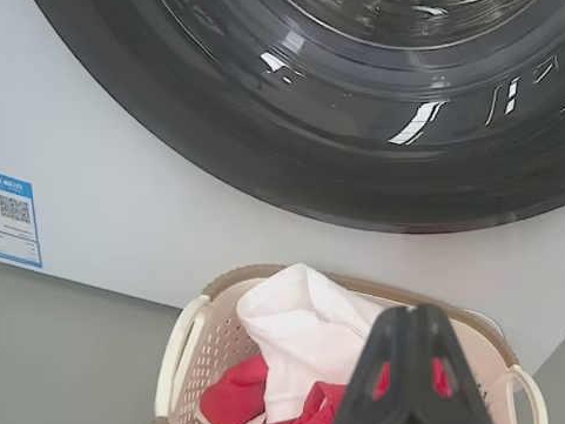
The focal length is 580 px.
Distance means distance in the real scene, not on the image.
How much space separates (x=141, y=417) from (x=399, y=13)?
409 mm

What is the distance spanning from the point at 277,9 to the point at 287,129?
91 millimetres

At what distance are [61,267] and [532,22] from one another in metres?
0.479

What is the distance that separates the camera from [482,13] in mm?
396

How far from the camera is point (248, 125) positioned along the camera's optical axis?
1.358 feet

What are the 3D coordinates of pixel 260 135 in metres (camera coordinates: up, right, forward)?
(0.053, -0.014, 0.417)

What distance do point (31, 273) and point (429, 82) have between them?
45.0 cm

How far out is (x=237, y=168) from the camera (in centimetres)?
43.6

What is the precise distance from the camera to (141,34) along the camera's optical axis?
389mm

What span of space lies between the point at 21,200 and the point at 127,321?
0.496 feet

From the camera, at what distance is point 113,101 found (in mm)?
469

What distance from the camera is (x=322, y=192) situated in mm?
432

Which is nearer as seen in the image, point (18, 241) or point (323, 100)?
point (323, 100)

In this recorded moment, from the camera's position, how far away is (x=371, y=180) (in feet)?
1.365

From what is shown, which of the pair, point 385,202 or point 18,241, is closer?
point 385,202

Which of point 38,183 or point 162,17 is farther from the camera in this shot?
point 38,183

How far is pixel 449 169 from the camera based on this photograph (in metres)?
0.399

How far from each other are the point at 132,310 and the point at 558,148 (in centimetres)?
44.7

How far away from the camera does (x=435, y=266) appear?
0.502 m

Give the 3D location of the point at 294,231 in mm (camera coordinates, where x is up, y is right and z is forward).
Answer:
(-18, 11, 511)

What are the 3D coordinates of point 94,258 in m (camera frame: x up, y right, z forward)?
(-0.045, -0.171, 0.584)
